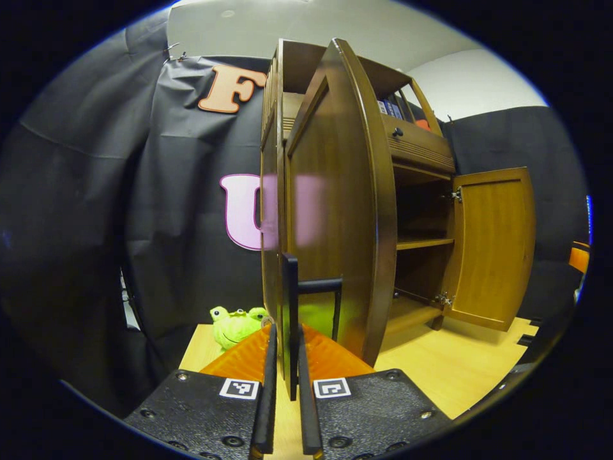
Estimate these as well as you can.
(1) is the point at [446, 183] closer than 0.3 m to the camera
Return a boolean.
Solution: false
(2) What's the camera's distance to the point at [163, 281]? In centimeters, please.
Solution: Estimated at 48 cm.
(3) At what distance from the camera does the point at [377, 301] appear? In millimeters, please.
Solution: The camera is 109 mm from the point at [377, 301].
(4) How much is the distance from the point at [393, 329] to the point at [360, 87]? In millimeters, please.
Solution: That's roughly 617 mm.
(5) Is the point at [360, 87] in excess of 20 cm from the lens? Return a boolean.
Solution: false
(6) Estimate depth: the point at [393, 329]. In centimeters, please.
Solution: Around 49 cm.
